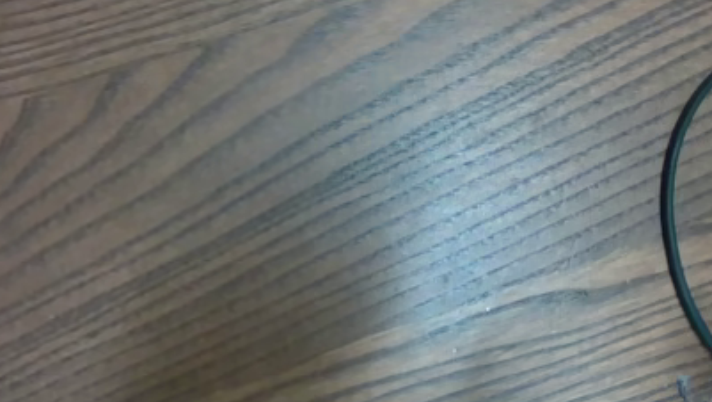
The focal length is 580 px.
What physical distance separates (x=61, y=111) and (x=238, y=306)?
3.72 inches

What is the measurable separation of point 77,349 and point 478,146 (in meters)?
0.161

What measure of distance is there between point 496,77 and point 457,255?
2.73 inches

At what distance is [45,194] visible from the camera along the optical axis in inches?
8.63

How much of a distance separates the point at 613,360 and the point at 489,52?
0.126 metres

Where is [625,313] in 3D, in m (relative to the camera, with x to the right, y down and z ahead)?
(0.102, 0.042, 0.205)

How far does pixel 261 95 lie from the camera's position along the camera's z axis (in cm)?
22.1

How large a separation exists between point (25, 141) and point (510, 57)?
7.03 inches

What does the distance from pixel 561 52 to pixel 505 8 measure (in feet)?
0.091

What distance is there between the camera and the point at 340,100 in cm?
21.9

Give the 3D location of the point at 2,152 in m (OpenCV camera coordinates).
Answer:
(-0.123, -0.017, 0.222)

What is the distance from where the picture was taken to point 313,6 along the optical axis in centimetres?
22.4

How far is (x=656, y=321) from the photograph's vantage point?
204mm

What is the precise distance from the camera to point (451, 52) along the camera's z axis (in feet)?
0.722

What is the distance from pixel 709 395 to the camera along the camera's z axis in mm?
200

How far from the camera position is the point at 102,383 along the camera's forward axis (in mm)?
210

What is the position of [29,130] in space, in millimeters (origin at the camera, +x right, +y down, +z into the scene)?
(-115, -24, 222)

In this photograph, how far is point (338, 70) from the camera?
22.1cm
